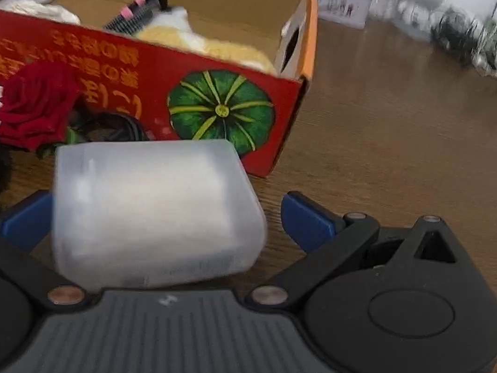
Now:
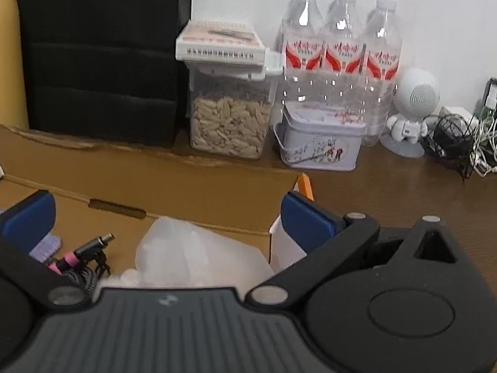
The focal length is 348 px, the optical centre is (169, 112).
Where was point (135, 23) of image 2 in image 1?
out of view
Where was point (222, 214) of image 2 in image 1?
[247, 16]
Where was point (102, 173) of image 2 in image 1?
out of view
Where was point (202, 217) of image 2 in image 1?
[231, 18]
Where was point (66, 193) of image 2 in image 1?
out of view
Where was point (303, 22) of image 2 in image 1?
out of view
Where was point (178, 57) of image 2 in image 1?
out of view
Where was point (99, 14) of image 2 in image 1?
out of view
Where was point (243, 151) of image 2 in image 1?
out of view
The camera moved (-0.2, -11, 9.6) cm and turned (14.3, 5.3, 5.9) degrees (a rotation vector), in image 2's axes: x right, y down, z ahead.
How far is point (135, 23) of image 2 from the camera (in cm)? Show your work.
Match in image 1: out of view, so can't triangulate
Estimated depth ~ 41.4 cm
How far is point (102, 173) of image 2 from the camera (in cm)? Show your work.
Match in image 1: out of view, so can't triangulate
Estimated depth ~ 31.7 cm
